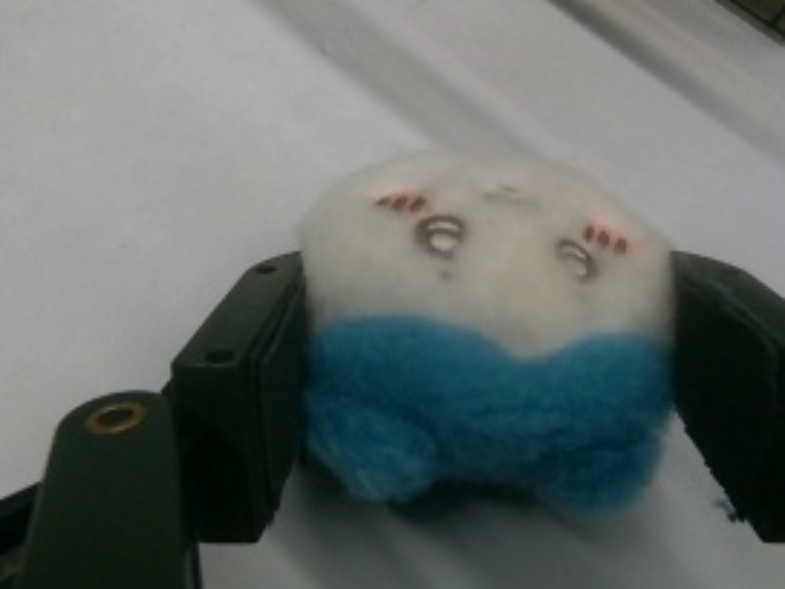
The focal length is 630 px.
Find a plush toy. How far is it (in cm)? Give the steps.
Position in the image: (489, 272)
Edge pixels: (313, 333), (668, 333)
Apparent span = 668 − 313 = 355 px
Real span ≈ 4.9 cm
Distance from the camera = focal length × real span / apparent span = 630 × 4.9 / 355 = 8.7 cm
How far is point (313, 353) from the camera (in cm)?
8.4
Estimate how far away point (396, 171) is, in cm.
9.6
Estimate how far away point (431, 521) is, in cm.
10.3
